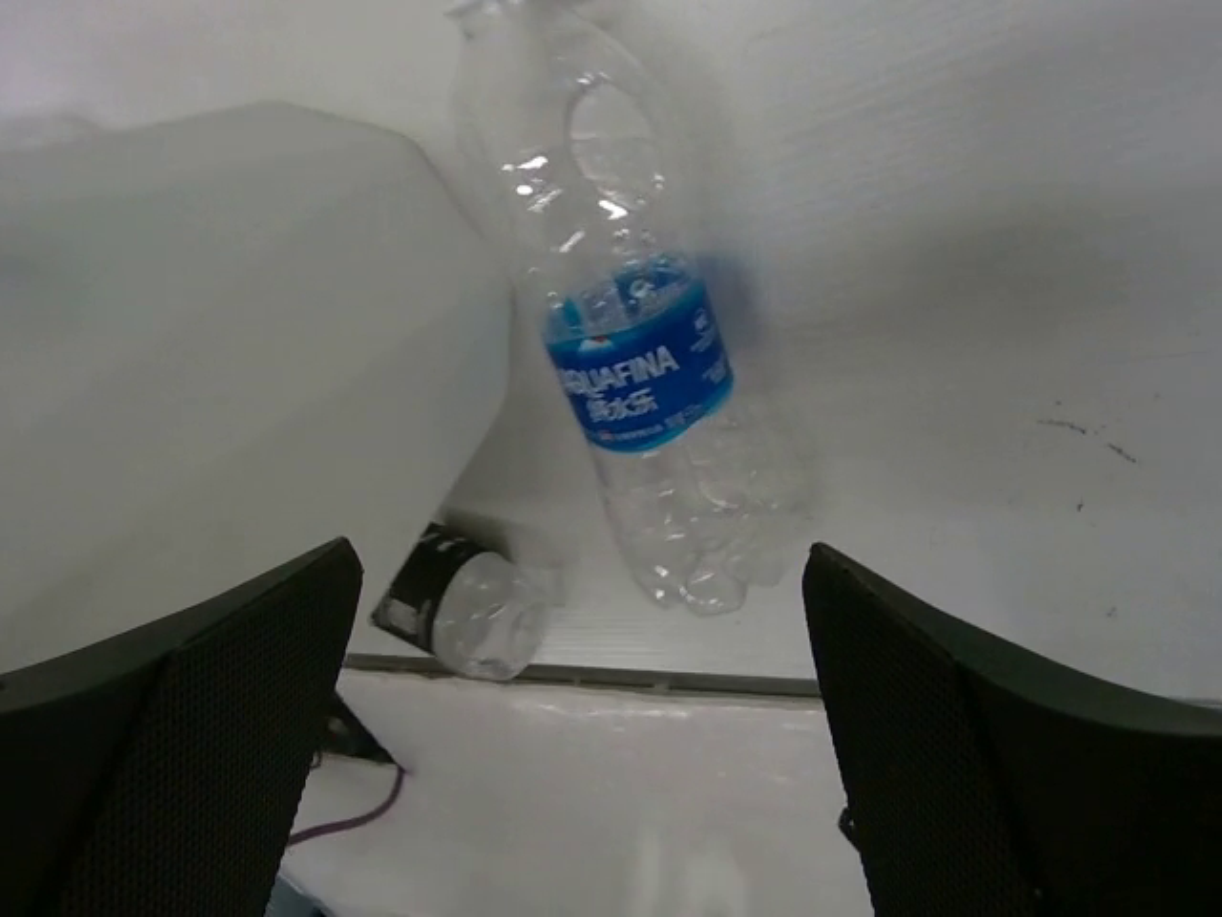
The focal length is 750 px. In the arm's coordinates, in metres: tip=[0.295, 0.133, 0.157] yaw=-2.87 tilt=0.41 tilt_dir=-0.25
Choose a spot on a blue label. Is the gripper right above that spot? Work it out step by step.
Blue label: at (638, 383)
Going straight down, the gripper lands at: (746, 261)
Gap right in the picture ~ -0.019 m
Gap up in the picture ~ -0.020 m
Picture right, in the arm's axes = (cos(yaw), sin(yaw)) = (cos(-2.87), sin(-2.87)) = (-0.963, -0.268)
Picture up, in the arm's axes = (-sin(yaw), cos(yaw)) = (0.268, -0.963)
Move = gap right * picture right + gap up * picture up = -0.019 * (-0.963, -0.268) + (-0.020) * (0.268, -0.963) = (0.013, 0.024) m
Goal = tip + move = (0.295, 0.133) + (0.013, 0.024) = (0.308, 0.157) m
Length of the move = sqrt(0.013**2 + 0.024**2) = 0.027 m
Lined up (within 0.02 m)? 0.027 >= 0.02, so no
